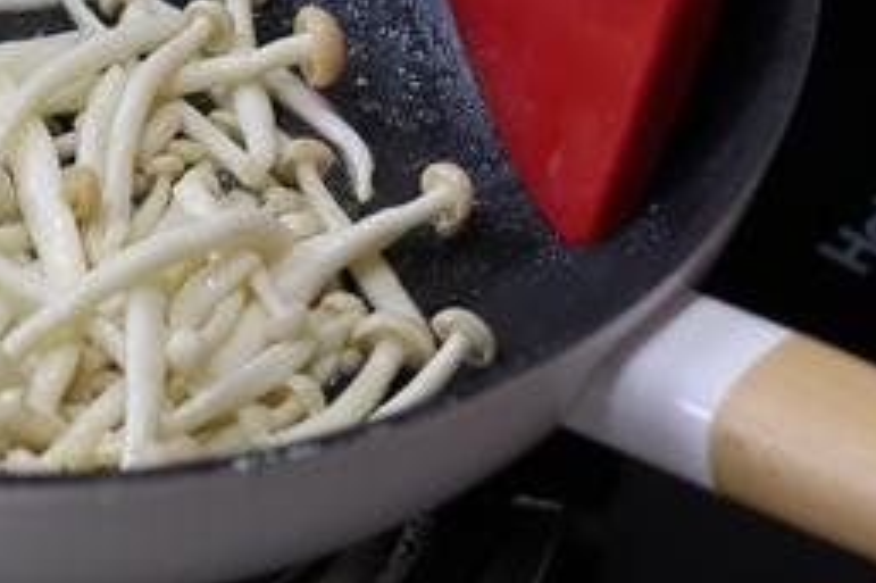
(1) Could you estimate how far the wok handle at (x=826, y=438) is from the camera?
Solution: approx. 0.676 meters
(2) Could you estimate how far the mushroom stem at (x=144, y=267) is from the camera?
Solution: approx. 0.764 meters
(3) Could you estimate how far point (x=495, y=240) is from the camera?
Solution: approx. 0.810 meters
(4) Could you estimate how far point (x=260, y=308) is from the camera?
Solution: approx. 0.775 meters
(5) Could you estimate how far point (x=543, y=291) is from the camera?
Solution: approx. 0.790 meters
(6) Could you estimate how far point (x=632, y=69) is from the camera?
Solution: approx. 0.771 meters
